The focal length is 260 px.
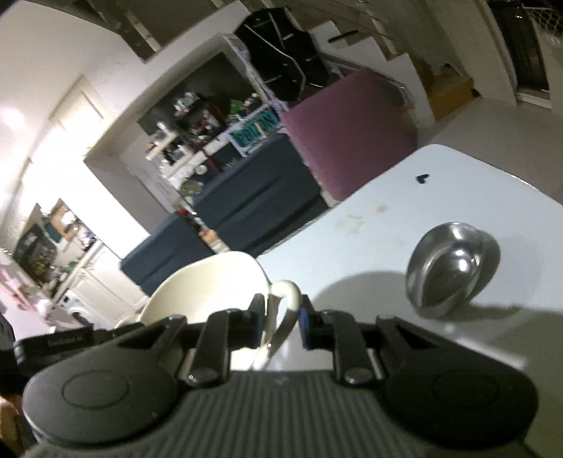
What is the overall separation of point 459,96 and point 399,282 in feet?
7.91

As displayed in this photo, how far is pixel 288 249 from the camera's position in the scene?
461 millimetres

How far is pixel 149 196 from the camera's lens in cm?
220.0

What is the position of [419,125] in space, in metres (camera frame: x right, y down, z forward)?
(1.114, -0.954, 1.819)

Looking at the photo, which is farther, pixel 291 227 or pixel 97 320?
pixel 97 320

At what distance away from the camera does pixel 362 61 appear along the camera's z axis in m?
1.49

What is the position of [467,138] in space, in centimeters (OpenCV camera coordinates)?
(130.8, -73.2, 144.0)

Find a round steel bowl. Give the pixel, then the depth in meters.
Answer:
(450,264), 0.249 meters

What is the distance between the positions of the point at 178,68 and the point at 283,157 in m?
1.38

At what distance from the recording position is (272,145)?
30.27 inches

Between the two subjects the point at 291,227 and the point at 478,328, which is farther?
the point at 291,227

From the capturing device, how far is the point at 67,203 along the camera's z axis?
1677 millimetres

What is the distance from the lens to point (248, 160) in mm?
781

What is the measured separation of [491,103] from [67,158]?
139.52 inches

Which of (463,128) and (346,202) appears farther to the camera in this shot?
(463,128)

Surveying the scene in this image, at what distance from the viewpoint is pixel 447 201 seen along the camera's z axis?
0.32 metres

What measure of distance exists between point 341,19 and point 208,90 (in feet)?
3.84

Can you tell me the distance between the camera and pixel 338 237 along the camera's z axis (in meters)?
0.41
